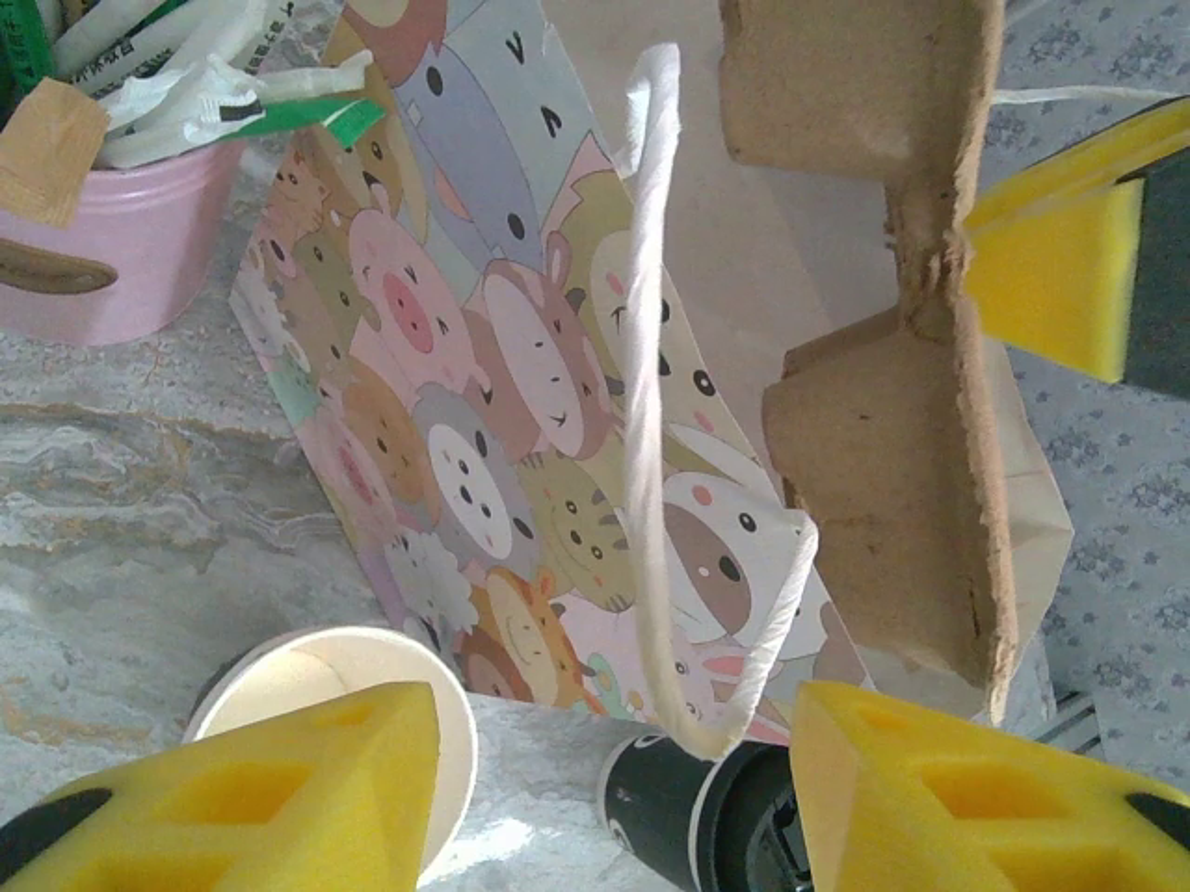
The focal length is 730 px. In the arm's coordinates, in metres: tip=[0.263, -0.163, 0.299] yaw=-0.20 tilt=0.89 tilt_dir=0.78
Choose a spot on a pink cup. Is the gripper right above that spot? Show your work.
Pink cup: pixel (145, 222)
Where the gripper would land: (262, 660)
Error right in the picture ≈ -0.064 m
Error up in the picture ≈ 0.132 m
Picture right, in the arm's axes = (cos(yaw), sin(yaw)) = (cos(-0.20), sin(-0.20)) = (0.980, -0.199)
Picture up, in the arm's axes = (-sin(yaw), cos(yaw)) = (0.199, 0.980)
Move = error right × picture right + error up × picture up = -0.064 × (0.980, -0.199) + 0.132 × (0.199, 0.980) = (-0.036, 0.142) m
New position = tip + move = (0.263, -0.163) + (-0.036, 0.142) = (0.227, -0.021) m
Distance to move = √((-0.036)² + 0.142²) = 0.146 m
Lined up (within 0.02 m)? 0.146 ≥ 0.02, so no
